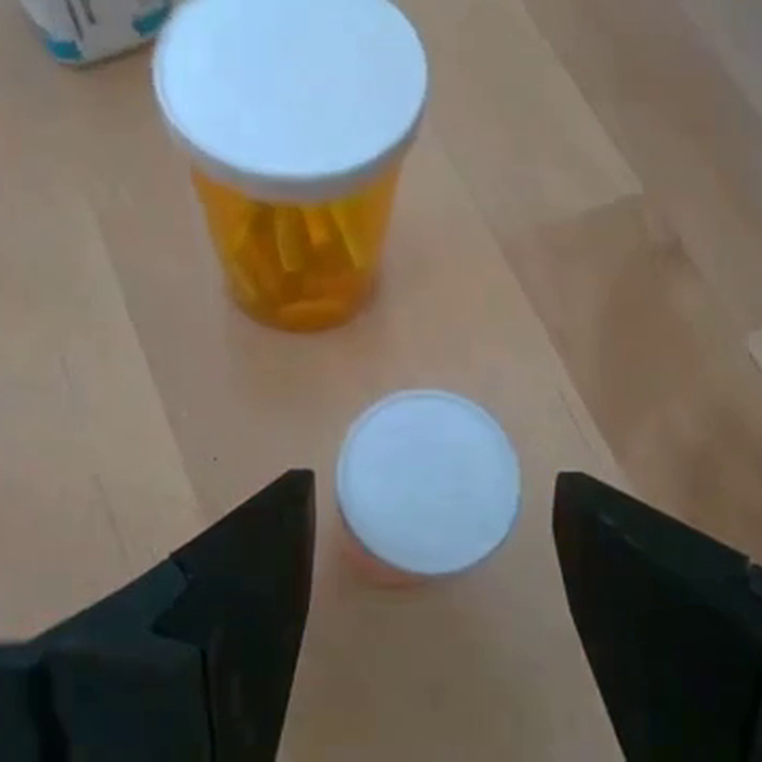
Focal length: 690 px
1. From the camera's view, which of right or left makes the statement 'the white bottle seen at <96, 30> lies to the ___ of the white cap seen at <288, 77>' untrue?
right
2. Consider two claims. First: the white cap seen at <288, 77> is farther from the lens than the white bottle seen at <96, 30>. Second: the white bottle seen at <96, 30> is farther from the lens than the white cap seen at <288, 77>. Which one is wrong, the second claim or the first claim?
the first claim
3. If you covered the left half of this photo with your hand, would most of the white bottle seen at <96, 30> still be visible?
no
